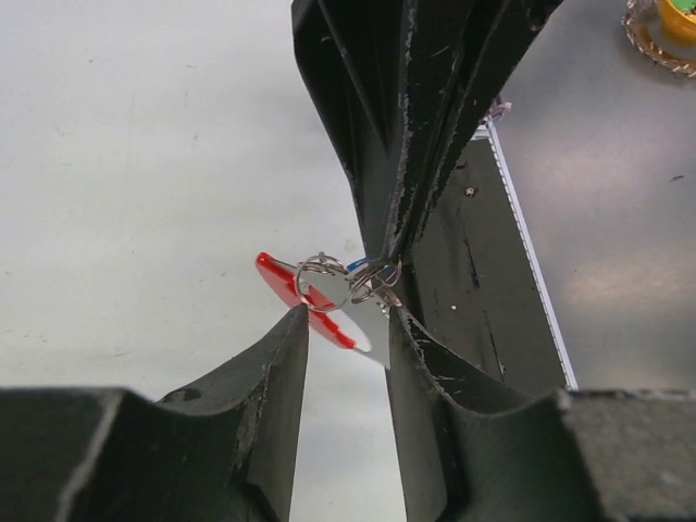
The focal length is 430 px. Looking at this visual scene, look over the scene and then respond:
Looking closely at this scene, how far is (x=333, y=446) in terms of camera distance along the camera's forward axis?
1.120 ft

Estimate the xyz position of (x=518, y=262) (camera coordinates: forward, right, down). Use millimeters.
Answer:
(423, 166, -2)

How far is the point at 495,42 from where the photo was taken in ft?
0.328

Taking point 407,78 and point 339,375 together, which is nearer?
point 407,78

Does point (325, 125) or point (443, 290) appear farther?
point (443, 290)

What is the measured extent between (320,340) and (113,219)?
231 millimetres

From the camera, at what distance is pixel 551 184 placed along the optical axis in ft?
1.534

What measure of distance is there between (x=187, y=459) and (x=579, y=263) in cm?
45.5

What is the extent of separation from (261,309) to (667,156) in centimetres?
49.8

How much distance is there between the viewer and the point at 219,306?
0.379 metres

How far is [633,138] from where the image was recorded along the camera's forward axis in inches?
19.85

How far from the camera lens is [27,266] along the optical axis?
37.8cm

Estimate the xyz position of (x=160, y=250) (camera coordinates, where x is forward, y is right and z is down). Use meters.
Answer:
(0.396, -0.179, -0.013)

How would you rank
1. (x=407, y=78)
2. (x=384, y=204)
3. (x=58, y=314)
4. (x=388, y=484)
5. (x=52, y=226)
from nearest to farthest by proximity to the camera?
(x=407, y=78) → (x=384, y=204) → (x=388, y=484) → (x=58, y=314) → (x=52, y=226)

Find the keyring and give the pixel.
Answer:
(322, 285)

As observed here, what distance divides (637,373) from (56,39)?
0.716 m

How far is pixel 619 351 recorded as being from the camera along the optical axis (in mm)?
396

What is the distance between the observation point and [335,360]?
14.60 inches
